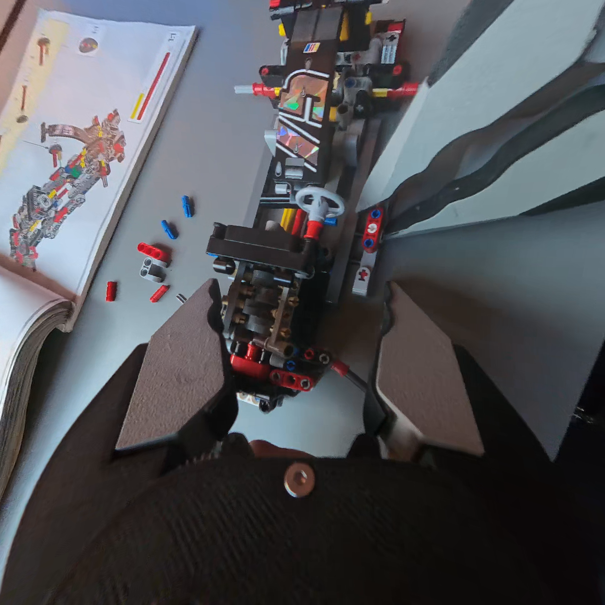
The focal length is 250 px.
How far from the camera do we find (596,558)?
0.141 metres

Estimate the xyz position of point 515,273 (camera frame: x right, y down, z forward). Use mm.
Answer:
(114, -15, 136)

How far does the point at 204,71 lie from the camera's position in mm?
207

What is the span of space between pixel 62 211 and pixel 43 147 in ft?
0.250

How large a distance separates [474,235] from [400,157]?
68mm

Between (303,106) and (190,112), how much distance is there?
0.466ft

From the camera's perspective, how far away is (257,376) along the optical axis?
5.11 inches

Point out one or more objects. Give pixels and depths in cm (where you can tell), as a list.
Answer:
- grey table (212, 137): 19.6 cm
- open instruction booklet (82, 131): 22.7 cm
- long black brick-built car model (294, 203)

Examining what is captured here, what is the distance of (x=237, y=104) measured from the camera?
0.194m

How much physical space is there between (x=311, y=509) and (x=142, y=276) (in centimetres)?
19.2

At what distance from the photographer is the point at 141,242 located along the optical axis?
19.9 cm

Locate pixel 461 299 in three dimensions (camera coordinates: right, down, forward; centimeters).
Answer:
(8.8, -0.2, 14.1)

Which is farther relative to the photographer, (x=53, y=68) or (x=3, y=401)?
(x=53, y=68)

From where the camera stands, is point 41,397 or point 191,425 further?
point 41,397

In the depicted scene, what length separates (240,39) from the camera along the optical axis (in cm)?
20.2

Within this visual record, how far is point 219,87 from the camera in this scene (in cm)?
20.1

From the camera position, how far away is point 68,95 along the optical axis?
23.8 cm

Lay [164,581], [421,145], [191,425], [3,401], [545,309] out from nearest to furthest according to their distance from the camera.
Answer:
[164,581]
[191,425]
[421,145]
[545,309]
[3,401]
